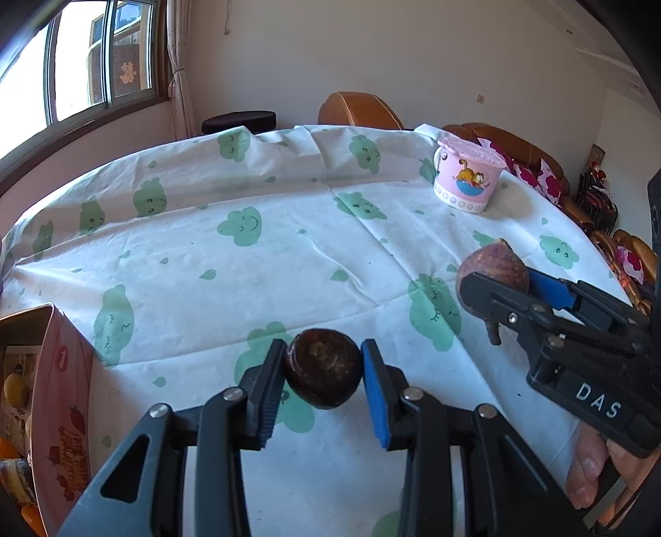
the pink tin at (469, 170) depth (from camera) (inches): 10
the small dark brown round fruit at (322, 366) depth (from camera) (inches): 4
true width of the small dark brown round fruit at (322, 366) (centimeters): 3
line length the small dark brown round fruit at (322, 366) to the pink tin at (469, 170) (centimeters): 30
